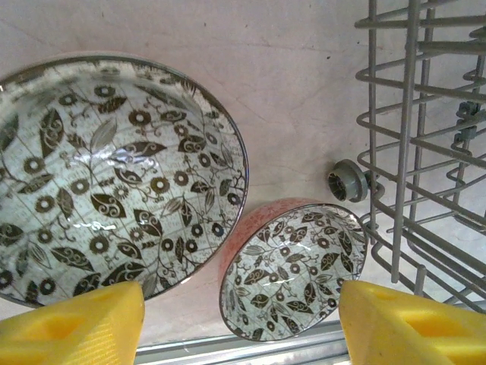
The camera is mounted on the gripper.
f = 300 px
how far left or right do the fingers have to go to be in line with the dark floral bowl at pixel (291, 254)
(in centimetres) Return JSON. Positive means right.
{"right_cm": 4.5}
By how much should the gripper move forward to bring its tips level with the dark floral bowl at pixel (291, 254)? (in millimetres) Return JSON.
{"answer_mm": 136}
